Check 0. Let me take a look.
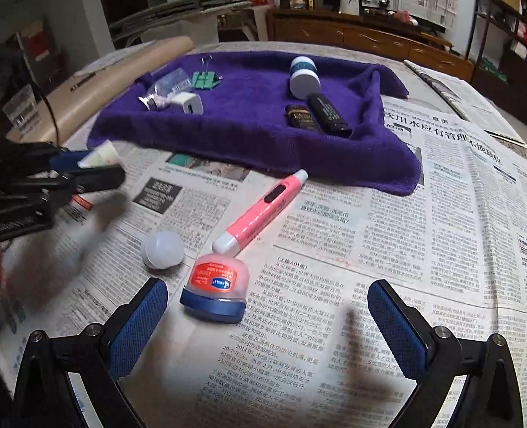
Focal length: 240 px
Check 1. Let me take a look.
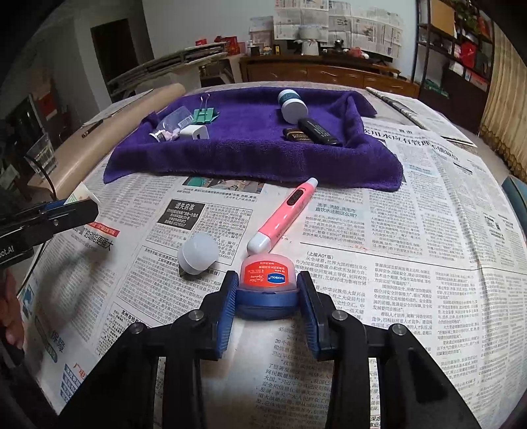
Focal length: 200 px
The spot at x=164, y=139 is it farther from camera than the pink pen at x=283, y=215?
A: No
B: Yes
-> B
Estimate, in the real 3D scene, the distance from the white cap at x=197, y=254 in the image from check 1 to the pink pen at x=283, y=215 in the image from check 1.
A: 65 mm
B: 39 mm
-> A
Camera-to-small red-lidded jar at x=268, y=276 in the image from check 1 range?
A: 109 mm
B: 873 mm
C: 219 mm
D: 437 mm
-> A
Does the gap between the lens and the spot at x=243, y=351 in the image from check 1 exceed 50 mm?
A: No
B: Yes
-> B
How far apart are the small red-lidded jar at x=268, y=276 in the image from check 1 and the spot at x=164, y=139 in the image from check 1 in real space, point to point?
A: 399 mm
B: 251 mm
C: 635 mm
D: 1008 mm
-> B
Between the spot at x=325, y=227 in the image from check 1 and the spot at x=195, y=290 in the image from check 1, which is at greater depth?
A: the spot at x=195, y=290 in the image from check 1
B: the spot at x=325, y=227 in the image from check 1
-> B
